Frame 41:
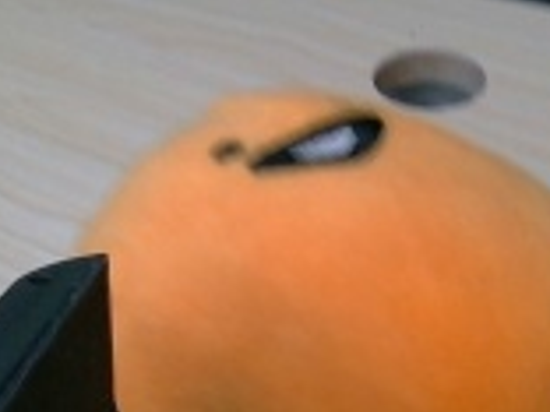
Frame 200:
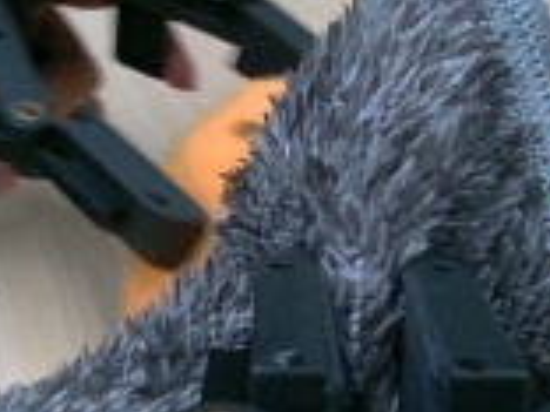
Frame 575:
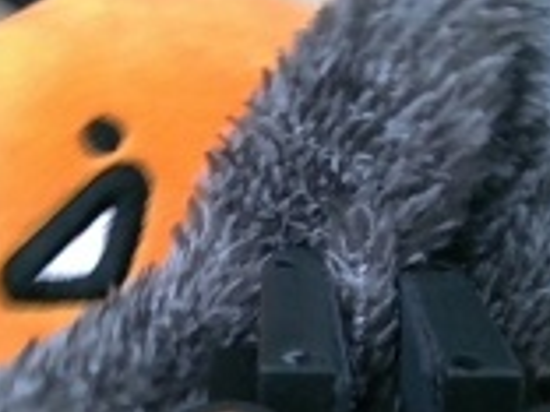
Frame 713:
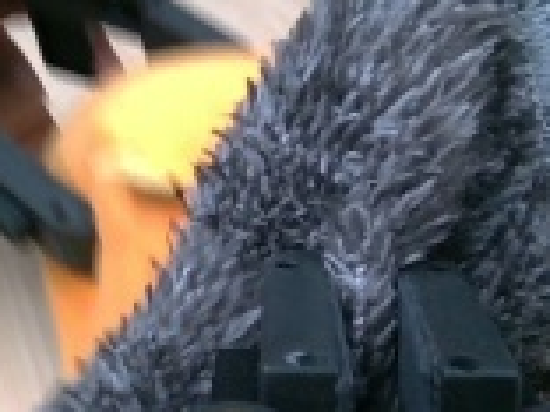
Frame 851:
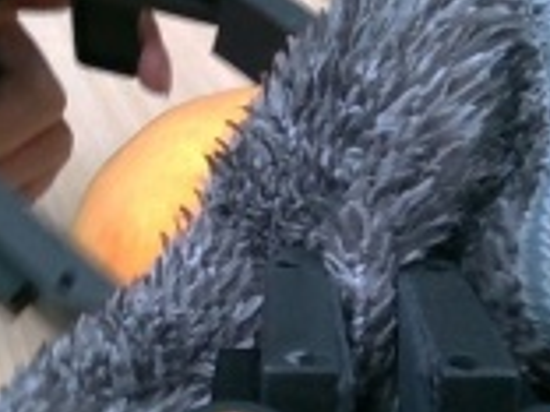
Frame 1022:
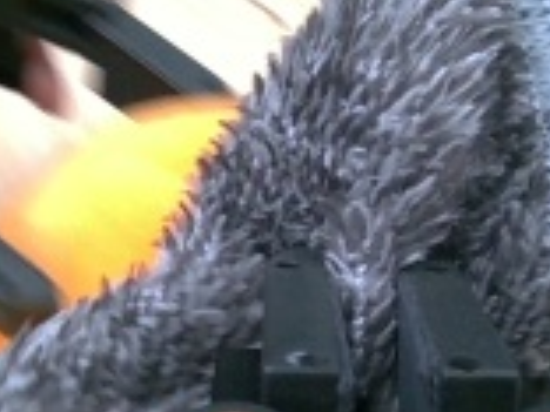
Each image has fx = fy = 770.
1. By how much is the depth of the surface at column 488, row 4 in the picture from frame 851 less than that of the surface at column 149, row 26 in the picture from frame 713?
11.1 cm
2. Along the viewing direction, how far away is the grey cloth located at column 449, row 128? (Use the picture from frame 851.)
Roughly 8.4 cm
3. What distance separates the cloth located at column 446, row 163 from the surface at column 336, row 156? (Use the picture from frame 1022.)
Roughly 1.2 cm
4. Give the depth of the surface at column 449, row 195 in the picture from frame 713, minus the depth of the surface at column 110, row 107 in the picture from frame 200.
-28.6 cm
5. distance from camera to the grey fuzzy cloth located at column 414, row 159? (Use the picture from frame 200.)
Roughly 9.9 cm
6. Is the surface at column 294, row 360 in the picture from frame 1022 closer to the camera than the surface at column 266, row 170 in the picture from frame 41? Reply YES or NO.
YES
